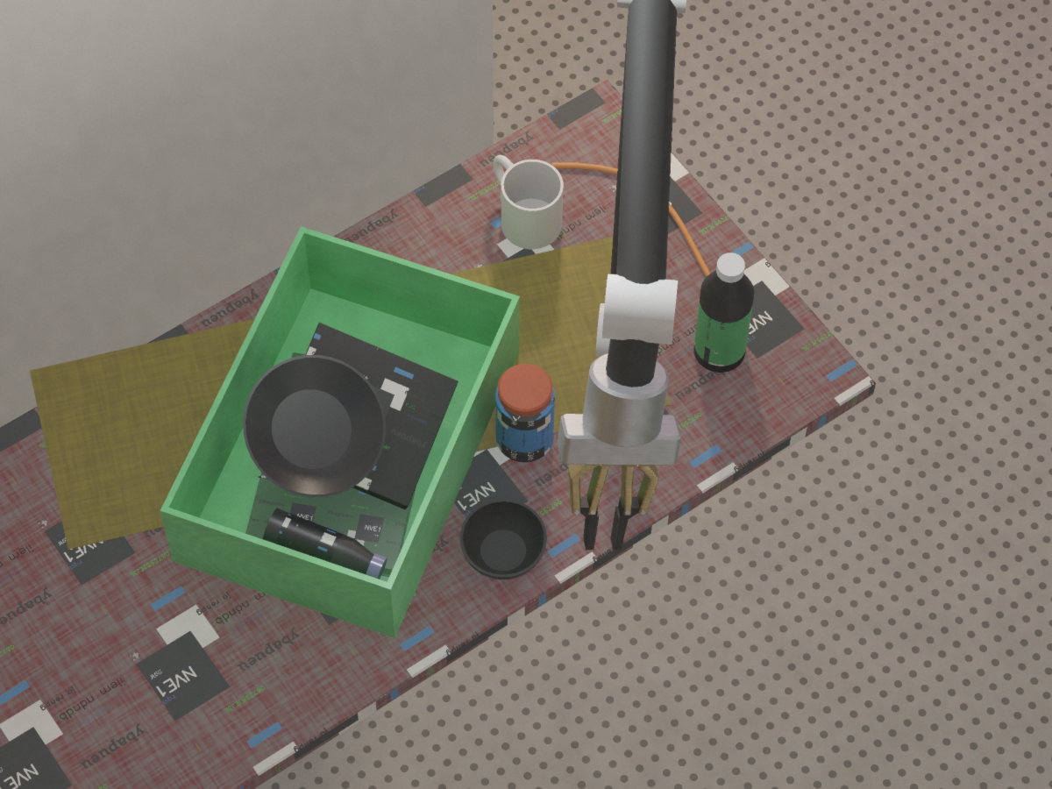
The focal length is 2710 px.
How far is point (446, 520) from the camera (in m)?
2.975
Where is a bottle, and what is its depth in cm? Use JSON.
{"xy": [724, 316], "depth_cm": 296.4}
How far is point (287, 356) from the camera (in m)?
3.073
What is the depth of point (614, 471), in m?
3.007
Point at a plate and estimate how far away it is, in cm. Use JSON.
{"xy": [314, 426], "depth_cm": 292.1}
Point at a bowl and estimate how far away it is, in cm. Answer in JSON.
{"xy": [503, 539], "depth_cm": 295.9}
